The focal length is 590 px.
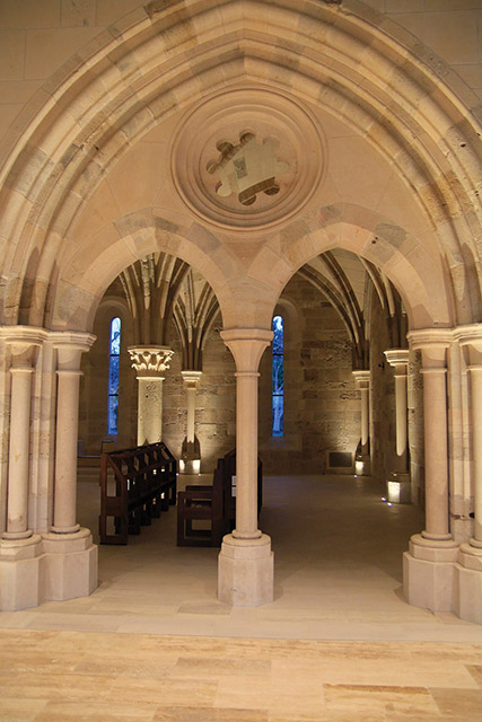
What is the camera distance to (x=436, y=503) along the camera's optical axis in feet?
13.2

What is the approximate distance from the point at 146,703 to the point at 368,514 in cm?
515

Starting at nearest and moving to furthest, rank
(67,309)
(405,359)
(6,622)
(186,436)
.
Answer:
(6,622) < (67,309) < (405,359) < (186,436)

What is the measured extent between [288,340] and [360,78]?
870cm

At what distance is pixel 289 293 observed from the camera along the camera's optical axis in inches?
493

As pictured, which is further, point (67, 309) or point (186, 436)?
point (186, 436)

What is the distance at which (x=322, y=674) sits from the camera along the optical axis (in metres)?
2.96

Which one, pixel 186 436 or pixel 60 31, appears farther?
pixel 186 436

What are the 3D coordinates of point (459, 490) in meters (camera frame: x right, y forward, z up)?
(1.48, 3.98, -0.88)

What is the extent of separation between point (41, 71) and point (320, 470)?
9.83 meters

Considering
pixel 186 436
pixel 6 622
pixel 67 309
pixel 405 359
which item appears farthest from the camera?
pixel 186 436

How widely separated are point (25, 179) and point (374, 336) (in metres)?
7.72

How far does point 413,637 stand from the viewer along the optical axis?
3.41 metres

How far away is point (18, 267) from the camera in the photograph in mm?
4039

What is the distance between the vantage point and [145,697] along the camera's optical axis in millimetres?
2707

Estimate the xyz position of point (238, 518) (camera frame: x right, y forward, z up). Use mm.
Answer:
(-16, 4156, -1115)

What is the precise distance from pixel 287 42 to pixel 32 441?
3.31m

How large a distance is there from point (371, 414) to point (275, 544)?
19.8 ft

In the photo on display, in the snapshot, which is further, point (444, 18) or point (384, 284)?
point (384, 284)

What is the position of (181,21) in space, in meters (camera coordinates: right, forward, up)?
(-0.40, 3.96, 2.29)

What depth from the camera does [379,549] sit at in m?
5.53

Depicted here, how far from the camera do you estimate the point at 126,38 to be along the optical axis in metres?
3.89

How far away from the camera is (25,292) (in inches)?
161
